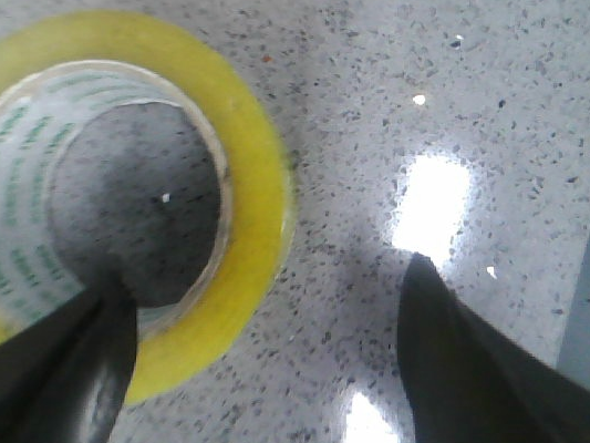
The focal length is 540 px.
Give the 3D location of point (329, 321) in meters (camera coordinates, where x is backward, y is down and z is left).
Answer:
(-0.195, 0.035, -0.012)

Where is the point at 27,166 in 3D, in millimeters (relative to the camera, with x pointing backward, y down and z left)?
(-185, -19, 92)

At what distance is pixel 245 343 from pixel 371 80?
0.105 meters

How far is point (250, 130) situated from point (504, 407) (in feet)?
0.315

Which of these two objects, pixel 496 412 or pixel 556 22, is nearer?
pixel 496 412

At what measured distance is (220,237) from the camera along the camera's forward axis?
14.9cm

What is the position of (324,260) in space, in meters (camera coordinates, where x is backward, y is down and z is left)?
(-0.195, 0.014, -0.011)

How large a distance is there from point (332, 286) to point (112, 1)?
5.29 inches

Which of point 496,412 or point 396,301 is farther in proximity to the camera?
point 396,301

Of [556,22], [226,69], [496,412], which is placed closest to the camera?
[496,412]

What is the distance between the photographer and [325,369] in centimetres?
19.5

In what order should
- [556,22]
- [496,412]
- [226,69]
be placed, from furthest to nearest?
1. [556,22]
2. [226,69]
3. [496,412]

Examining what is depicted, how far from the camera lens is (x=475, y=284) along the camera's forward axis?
0.190 m

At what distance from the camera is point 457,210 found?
0.190m

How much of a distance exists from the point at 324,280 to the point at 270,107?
6.5 cm

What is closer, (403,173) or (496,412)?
(496,412)

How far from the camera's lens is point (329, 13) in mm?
194

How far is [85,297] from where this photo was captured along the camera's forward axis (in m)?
0.099

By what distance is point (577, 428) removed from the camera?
68mm

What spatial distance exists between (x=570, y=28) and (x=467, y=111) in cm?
4.4

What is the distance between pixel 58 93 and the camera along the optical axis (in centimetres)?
16.7

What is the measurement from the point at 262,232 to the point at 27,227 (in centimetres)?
9.4

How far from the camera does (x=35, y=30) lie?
6.11 inches
